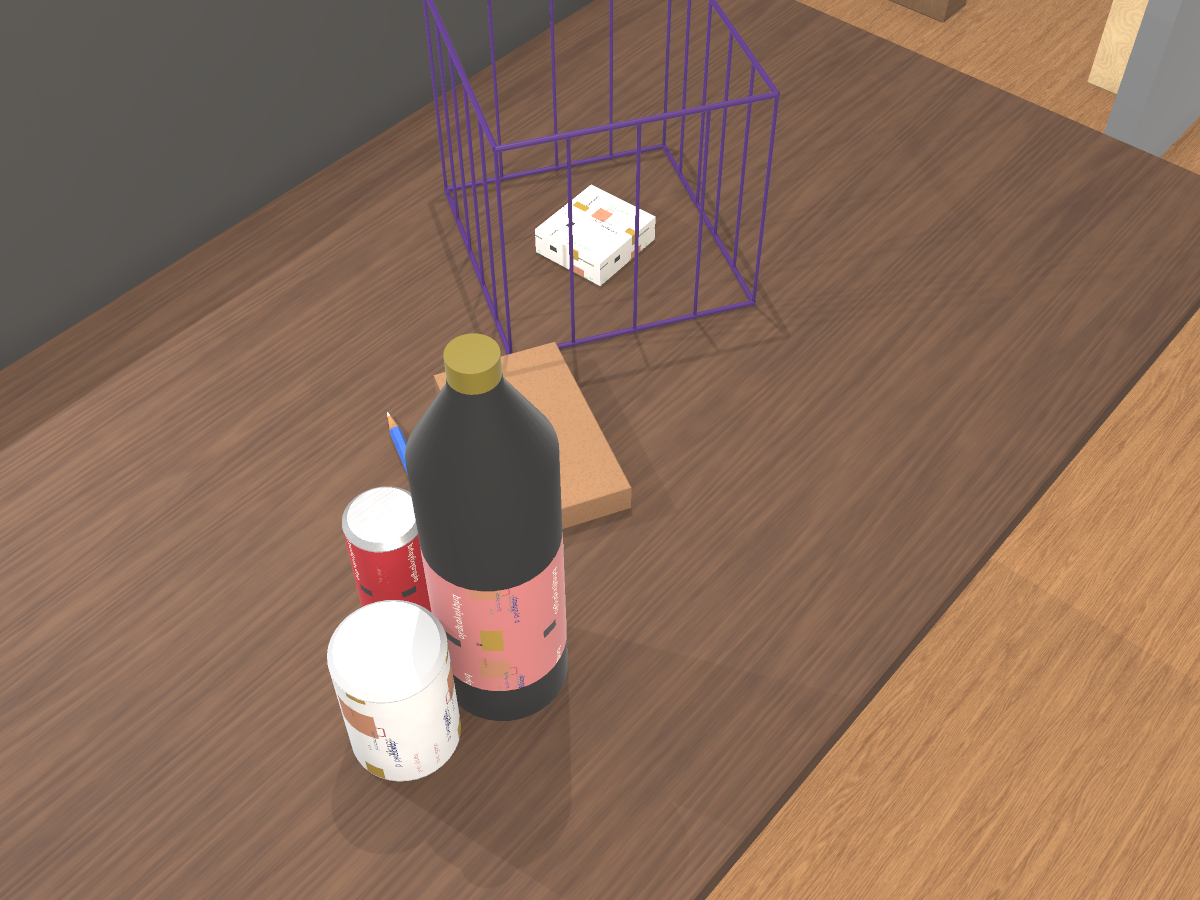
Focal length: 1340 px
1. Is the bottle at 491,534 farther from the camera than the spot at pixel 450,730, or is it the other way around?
The spot at pixel 450,730.
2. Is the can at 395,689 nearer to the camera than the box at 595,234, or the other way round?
The can.
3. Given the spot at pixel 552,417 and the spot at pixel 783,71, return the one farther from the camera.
The spot at pixel 783,71.
